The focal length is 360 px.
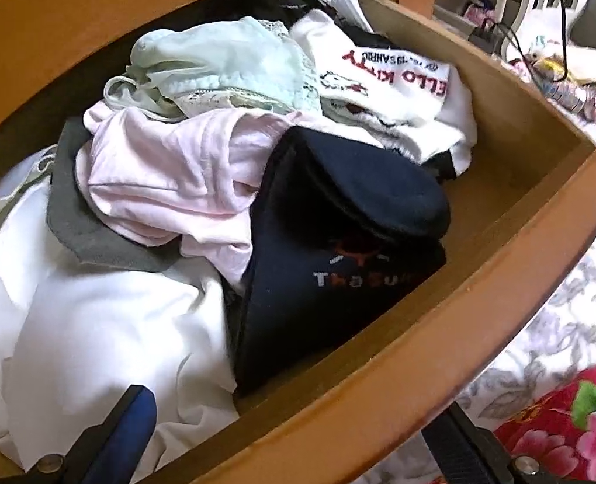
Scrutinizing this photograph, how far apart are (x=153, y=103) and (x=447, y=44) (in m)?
0.173

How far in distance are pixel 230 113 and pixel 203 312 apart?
0.248ft

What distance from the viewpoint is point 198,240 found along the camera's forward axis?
0.402 feet

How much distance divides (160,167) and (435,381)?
11.1 cm

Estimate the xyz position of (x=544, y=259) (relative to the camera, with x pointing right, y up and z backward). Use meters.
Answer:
(0.080, -0.003, -0.097)

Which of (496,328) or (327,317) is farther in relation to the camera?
(327,317)

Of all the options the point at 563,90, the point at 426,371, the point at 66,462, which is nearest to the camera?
the point at 66,462

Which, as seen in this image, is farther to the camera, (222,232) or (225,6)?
(225,6)

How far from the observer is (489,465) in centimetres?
6.2

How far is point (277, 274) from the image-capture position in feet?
0.430

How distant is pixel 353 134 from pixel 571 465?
236 millimetres

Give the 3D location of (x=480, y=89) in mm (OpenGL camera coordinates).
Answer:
(109, 96, -184)

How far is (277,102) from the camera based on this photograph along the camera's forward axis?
131 millimetres

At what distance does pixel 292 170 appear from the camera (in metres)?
0.129

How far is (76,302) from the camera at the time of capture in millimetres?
128

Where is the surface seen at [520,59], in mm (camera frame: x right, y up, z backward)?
(419, 364, -521)

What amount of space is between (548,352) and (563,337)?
0.030m

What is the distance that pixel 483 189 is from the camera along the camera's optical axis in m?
0.187

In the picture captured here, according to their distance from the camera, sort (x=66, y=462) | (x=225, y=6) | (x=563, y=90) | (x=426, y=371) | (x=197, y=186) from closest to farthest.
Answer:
(x=66, y=462), (x=426, y=371), (x=197, y=186), (x=225, y=6), (x=563, y=90)

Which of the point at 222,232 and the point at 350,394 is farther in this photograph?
the point at 222,232

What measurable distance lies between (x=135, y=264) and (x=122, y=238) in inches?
0.47

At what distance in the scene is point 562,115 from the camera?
148 mm

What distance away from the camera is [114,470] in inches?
2.75
